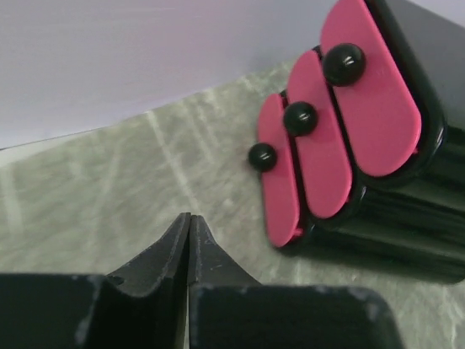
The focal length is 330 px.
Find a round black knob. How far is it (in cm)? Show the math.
Location: (343, 63)
Edges: (322, 64), (365, 64)
Span in the image = 365 − 322 = 43 px
Physical span ≈ 2.9 cm
Depth = focal length × physical span / span in the image = 330 × 2.9 / 43 = 22.3 cm
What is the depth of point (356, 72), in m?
0.231
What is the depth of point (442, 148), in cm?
17.9
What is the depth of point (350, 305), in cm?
3.2
